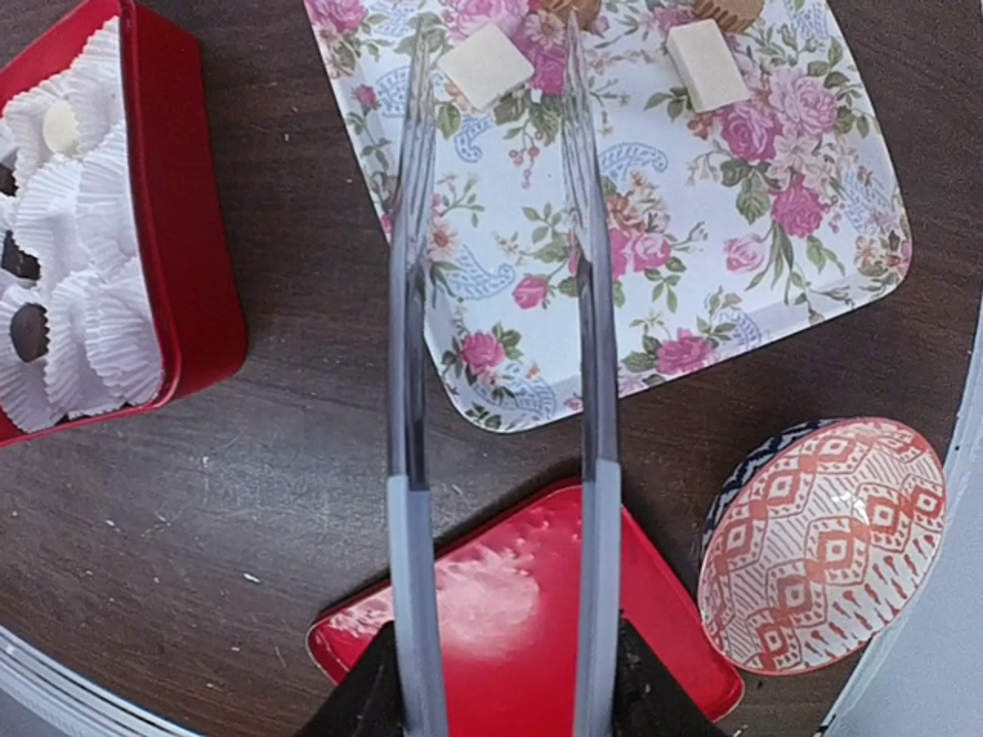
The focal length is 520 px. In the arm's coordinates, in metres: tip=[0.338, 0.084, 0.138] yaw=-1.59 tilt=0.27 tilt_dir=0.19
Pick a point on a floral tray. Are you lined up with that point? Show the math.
Floral tray: pixel (691, 277)
Spot straight below the gripper: (523, 446)
Offset right in the image ≈ 0.070 m
Offset up in the image ≈ 0.071 m
Image right, in the arm's axes = (cos(yaw), sin(yaw)) = (cos(-1.59), sin(-1.59)) = (-0.019, -1.000)
Image up, in the arm's axes = (-sin(yaw), cos(yaw)) = (1.000, -0.019)
Move = offset right × image right + offset up × image up = 0.070 × (-0.019, -1.000) + 0.071 × (1.000, -0.019) = (0.070, -0.071) m
New position = tip + move = (0.338, 0.084) + (0.070, -0.071) = (0.408, 0.013) m
Distance to move = √(0.070² + (-0.071)²) = 0.100 m
Lined up (within 0.02 m)? 0.100 ≥ 0.02, so no
